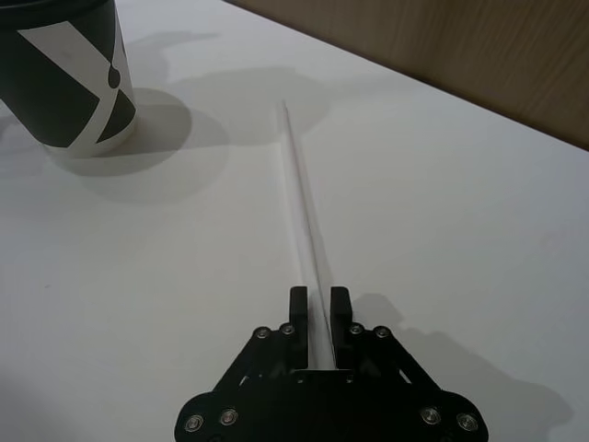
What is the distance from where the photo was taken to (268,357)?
0.136m

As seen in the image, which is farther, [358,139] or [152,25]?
[152,25]

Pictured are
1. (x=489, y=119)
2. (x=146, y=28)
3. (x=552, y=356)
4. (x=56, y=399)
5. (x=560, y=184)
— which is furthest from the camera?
(x=146, y=28)

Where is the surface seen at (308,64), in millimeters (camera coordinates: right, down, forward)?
(13, -132, 304)

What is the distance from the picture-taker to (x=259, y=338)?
0.473 ft

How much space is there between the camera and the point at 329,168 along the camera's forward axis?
0.777 ft

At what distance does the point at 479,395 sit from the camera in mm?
160

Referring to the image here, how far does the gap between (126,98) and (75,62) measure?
4.6cm

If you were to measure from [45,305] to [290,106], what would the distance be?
0.199 m

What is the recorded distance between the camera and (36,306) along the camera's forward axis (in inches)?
6.82

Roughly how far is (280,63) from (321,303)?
0.213 metres

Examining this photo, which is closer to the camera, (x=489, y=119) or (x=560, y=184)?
(x=560, y=184)

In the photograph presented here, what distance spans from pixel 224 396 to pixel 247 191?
0.135 meters

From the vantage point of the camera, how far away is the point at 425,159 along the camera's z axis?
0.800 feet

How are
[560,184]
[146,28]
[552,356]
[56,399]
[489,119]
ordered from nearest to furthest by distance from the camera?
[56,399] < [552,356] < [560,184] < [489,119] < [146,28]

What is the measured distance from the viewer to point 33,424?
14.4cm

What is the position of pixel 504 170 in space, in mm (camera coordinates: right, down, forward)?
(142, -34, 241)

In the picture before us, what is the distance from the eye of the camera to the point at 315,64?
0.998 feet

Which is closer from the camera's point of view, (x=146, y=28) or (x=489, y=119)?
(x=489, y=119)

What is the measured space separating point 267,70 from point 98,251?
0.635 ft

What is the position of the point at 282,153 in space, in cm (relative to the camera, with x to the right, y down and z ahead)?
(-0.7, -4.5, 24.1)

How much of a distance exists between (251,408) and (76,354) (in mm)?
103

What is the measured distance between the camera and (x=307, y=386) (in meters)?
0.109
